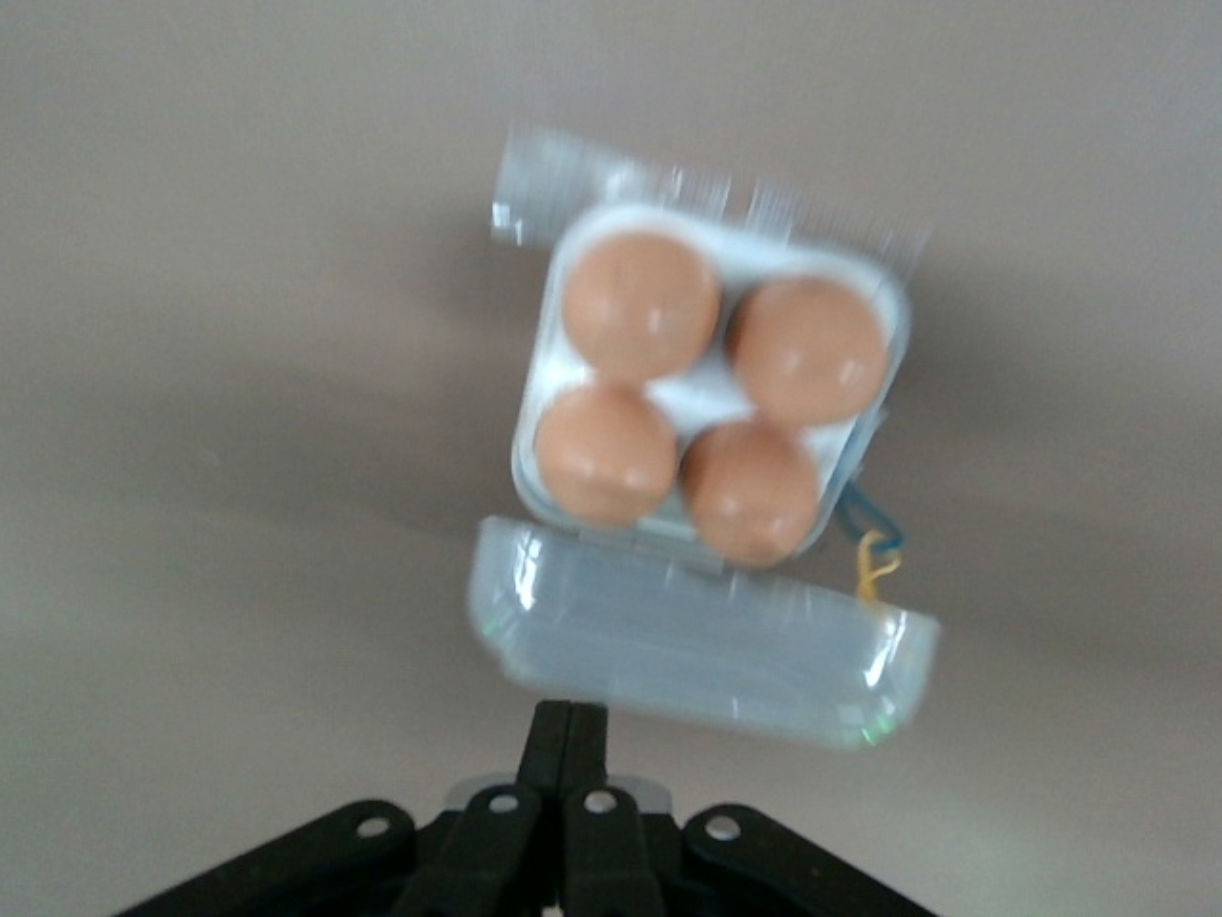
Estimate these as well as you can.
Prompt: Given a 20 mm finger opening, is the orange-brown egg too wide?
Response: yep

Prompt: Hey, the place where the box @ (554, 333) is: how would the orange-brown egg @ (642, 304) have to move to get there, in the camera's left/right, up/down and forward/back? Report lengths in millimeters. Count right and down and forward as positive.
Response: (-26, 4, 21)

